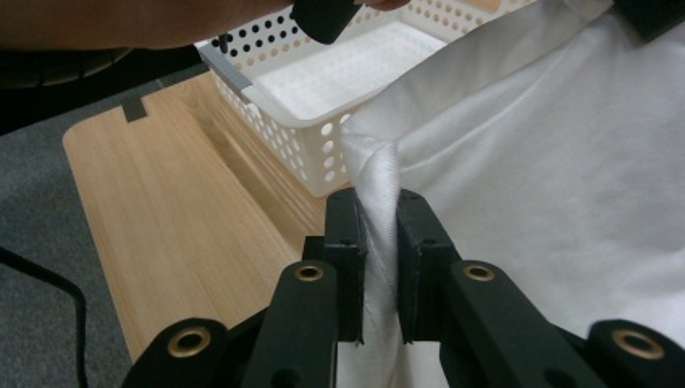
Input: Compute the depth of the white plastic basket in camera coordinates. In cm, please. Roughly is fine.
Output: about 37 centimetres
